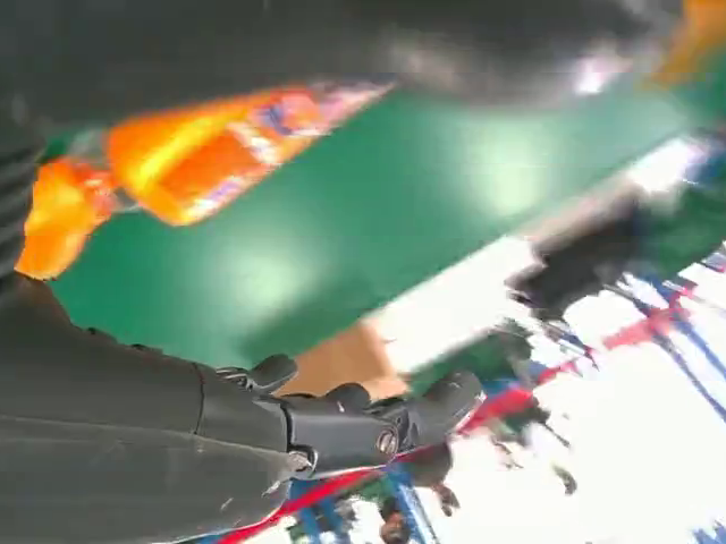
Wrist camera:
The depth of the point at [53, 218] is 32.0 cm.
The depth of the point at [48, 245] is 33.6 cm.
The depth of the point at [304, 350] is 86.1 cm.
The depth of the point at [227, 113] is 29.5 cm.
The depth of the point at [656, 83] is 63.9 cm.
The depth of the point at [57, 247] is 33.9 cm.
